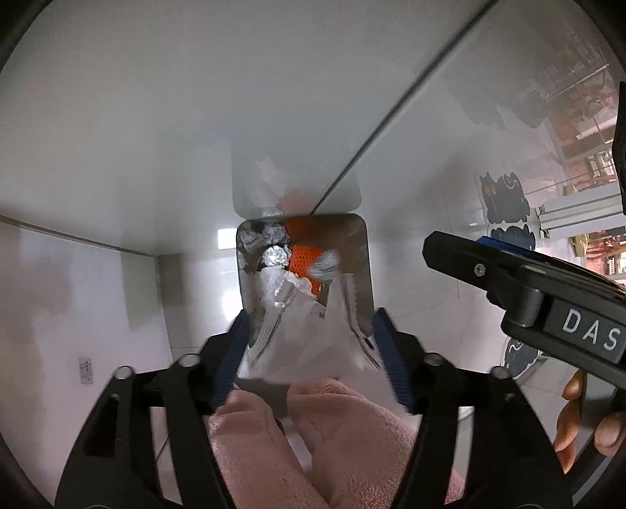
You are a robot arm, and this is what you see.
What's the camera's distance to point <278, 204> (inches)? 11.1 inches
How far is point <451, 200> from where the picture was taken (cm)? 33.3 centimetres
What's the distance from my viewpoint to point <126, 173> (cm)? 12.7 centimetres
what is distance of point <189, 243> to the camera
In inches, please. 18.0 inches
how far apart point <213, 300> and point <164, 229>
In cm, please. 35.4 centimetres
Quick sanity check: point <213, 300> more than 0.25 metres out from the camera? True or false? true
